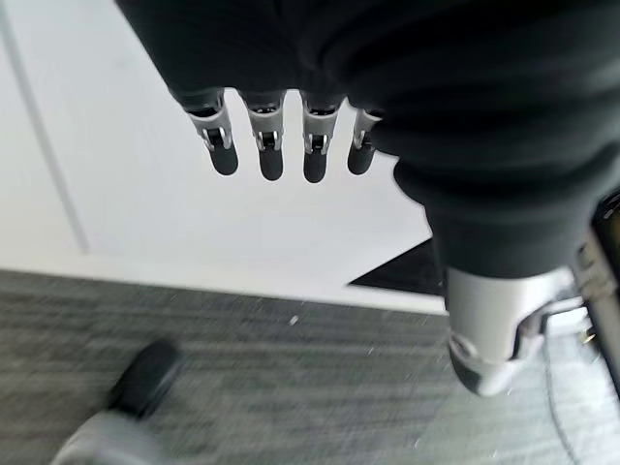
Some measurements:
**If you stretched a string from point (573, 73) straight to point (387, 131), how long would it be?**
Roughly 1.2 inches.

**Which is farther out, point (387, 131) or point (28, 303)?**
Point (28, 303).

**please estimate depth for point (289, 348)**
Roughly 23.2 inches.

**Less than 3 inches between the lens and point (549, 232)? Answer yes or no.**
Yes.

